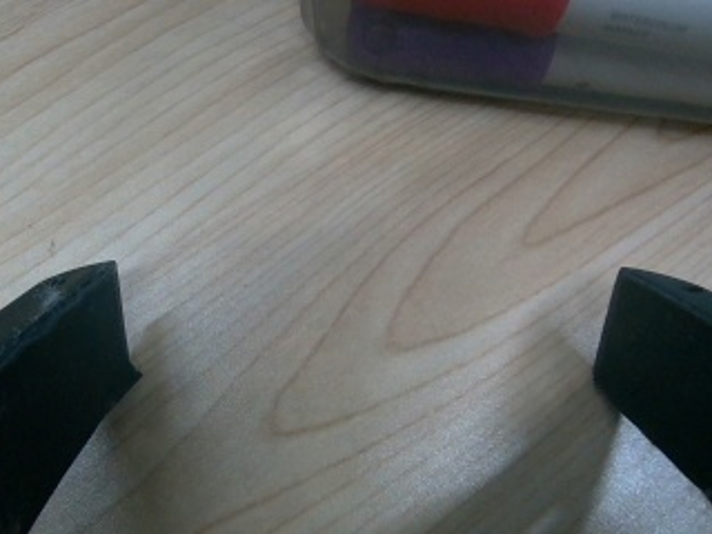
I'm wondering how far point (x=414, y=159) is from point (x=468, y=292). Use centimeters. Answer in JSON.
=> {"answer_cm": 3.6}
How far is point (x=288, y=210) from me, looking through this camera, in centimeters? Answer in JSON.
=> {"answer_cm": 11.2}
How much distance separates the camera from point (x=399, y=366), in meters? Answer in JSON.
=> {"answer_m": 0.099}
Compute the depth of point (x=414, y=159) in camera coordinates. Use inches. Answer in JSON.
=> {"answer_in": 4.8}
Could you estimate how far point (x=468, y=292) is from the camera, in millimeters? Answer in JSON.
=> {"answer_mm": 107}
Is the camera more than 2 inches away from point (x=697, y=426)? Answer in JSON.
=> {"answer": true}
